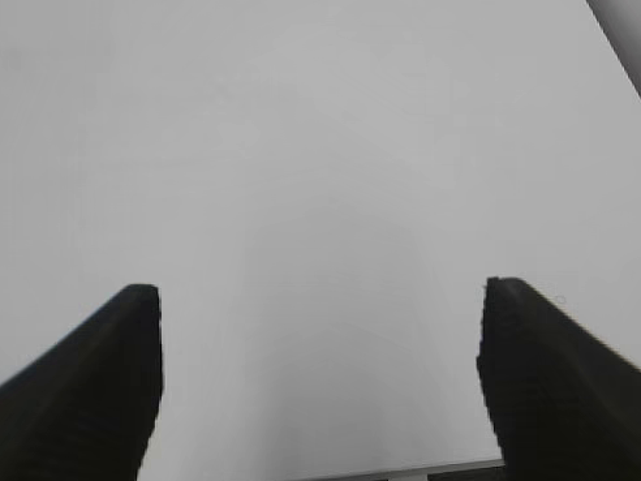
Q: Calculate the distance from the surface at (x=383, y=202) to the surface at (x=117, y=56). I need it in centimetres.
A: 23 centimetres
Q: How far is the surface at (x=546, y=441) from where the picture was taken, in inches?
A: 4 inches
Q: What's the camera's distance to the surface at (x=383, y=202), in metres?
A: 0.41 metres
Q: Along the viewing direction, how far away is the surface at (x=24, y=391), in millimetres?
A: 84 millimetres
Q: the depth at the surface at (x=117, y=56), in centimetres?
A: 47 centimetres
